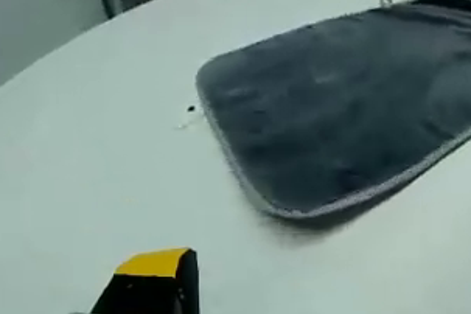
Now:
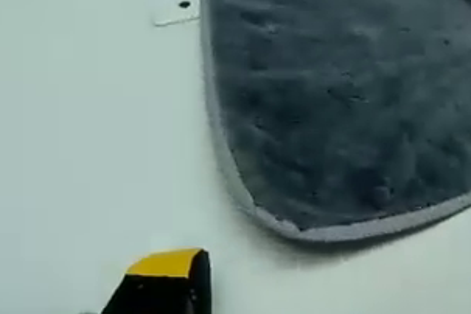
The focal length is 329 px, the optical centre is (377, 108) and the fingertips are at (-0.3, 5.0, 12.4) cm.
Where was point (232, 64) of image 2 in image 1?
[238, 135]
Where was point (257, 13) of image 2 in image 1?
[244, 95]
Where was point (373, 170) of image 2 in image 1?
[348, 166]
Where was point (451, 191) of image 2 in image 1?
[407, 164]
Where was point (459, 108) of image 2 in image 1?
[408, 104]
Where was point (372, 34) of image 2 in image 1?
[331, 78]
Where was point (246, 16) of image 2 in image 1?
[237, 100]
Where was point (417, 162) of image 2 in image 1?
[378, 153]
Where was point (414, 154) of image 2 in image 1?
[376, 148]
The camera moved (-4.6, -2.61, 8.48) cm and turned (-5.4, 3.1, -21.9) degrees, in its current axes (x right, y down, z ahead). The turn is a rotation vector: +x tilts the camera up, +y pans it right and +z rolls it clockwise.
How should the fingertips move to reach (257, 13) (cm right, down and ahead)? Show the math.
Match in image 1: (244, 95)
Lens distortion: large, but it has little effect on this depth
Without the rotation = (244, 95) rotated by (5.4, -3.1, 21.9) degrees = (242, 10)
Disparity in x = 242 - 257 = -15 px
Pixels from centre = 242 - 377 = -135 px
Depth = (focal length × move right - pixels from centre × move ahead) / disparity = (329 × (-4.6) - (-135) × 8.48) / (-15) = (-1513.4 - (-1144.8)) / (-15) = -368.6 / (-15) = 24.6 cm
Right of the camera ≈ -9.8 cm
Down from the camera ≈ -7.8 cm
Offset = (right, down, depth) - fingertips = (-9.8, -7.8, 24.6) - (-0.3, 5.0, 12.4) = (-9.5, -12.8, 12.2) cm
Between the fingers? no
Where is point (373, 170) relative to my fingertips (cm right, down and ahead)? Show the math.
Match in image 1: (348, 166)
Lens distortion: small
Without the rotation = (348, 166) rotated by (5.4, -3.1, 21.9) degrees = (317, 117)
Disparity in x = 317 - 373 = -56 px
Pixels from centre = 317 - 377 = -60 px
Depth = (focal length × move right - pixels from centre × move ahead) / disparity = (329 × (-4.6) - (-60) × 8.48) / (-56) = (-1513.4 - (-508.8)) / (-56) = -1004.6 / (-56) = 17.9 cm
Right of the camera = (x - centre x) × depth / focal length = (373 - 377) × 17.9 / 329 = -0.2 cm
Down from the camera = (y - centre y) × depth / focal length = (170 - 108) × 17.9 / 329 = 3.4 cm
Offset = (right, down, depth) - fingertips = (-0.2, 3.4, 17.9) - (-0.3, 5.0, 12.4) = (0.1, -1.6, 5.5) cm
Between the fingers? no
